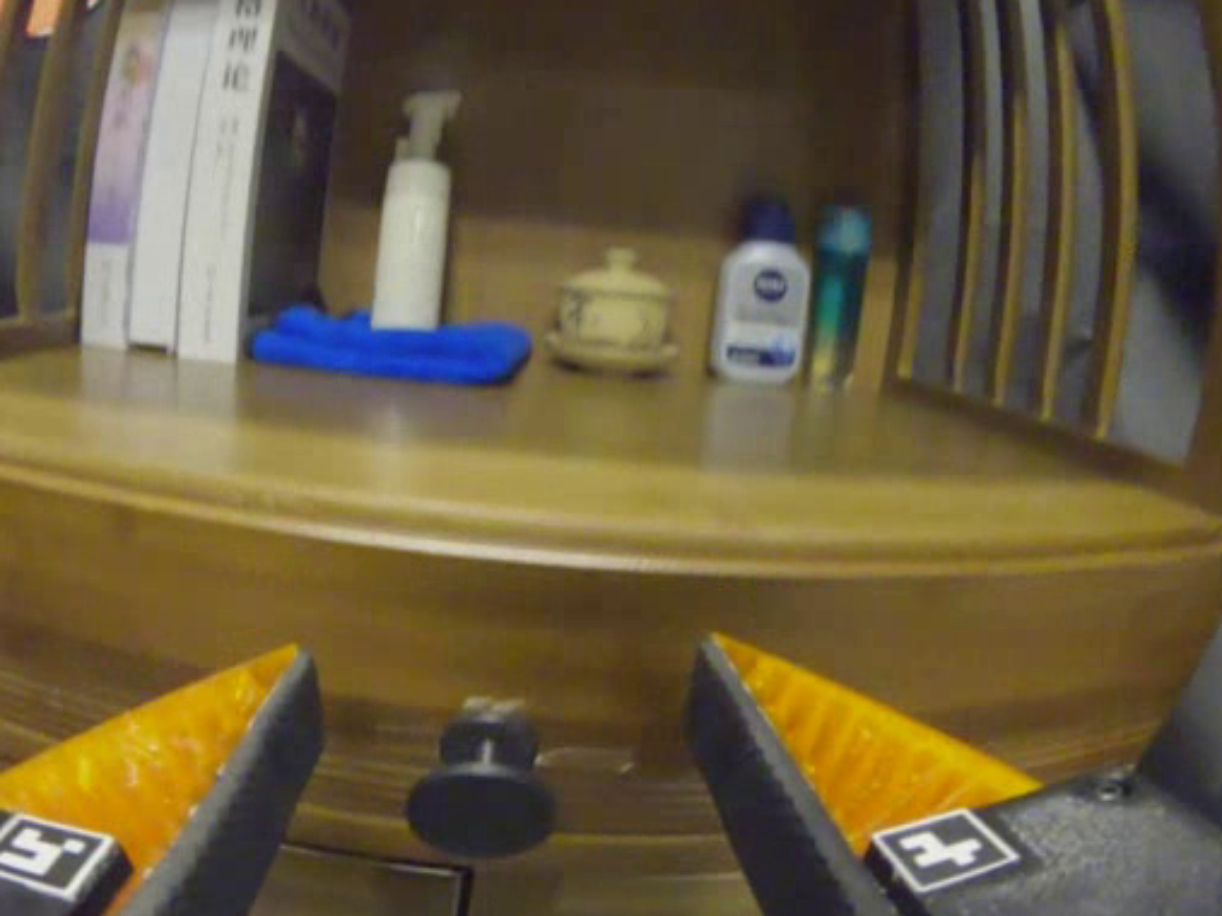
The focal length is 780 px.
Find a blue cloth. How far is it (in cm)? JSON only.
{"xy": [321, 343], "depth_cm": 44.1}
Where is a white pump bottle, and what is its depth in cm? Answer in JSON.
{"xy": [406, 288], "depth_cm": 52.4}
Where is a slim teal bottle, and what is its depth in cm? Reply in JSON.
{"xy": [844, 227], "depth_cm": 53.9}
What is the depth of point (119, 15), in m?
0.415
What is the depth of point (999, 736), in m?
0.196
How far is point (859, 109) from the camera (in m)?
0.576
